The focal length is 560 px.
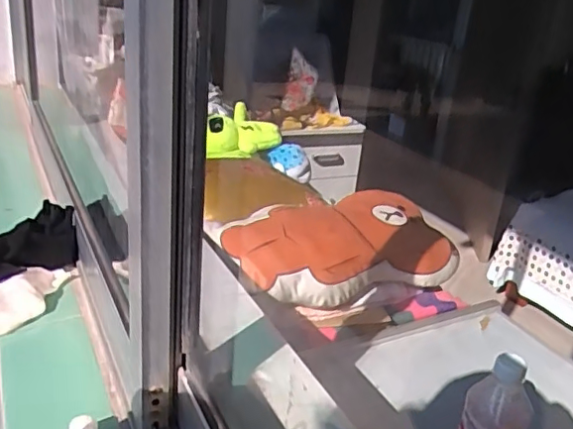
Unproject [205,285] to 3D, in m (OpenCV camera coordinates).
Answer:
(-0.105, 0.093, 0.742)

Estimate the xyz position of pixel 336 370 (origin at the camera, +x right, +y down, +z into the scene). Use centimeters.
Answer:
(8.0, 24.8, 89.6)

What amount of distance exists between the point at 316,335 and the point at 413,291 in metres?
0.259

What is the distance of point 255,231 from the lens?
1.030 metres

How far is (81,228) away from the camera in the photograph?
0.820 meters

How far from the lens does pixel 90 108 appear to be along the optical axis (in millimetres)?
1603

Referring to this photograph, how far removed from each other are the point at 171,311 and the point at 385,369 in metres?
0.495

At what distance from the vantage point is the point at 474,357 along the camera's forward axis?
37.74 inches

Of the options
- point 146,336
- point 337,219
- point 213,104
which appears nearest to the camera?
point 146,336

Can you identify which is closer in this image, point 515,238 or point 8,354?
point 8,354

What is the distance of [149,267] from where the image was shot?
1.630 ft

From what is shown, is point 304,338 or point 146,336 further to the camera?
point 304,338

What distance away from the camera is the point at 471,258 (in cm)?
281.7

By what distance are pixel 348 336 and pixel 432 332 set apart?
0.164 m

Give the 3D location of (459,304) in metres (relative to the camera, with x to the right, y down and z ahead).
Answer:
(0.333, 0.174, 1.075)

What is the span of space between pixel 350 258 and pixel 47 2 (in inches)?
42.84

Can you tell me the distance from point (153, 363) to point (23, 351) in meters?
0.311

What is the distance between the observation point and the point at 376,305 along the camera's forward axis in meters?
1.063

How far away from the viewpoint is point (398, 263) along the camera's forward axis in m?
1.033

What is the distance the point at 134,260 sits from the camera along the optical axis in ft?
2.742

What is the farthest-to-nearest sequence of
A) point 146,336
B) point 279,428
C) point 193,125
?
point 279,428, point 146,336, point 193,125

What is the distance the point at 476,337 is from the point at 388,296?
17.5cm

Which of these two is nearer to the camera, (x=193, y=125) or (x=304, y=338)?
(x=193, y=125)
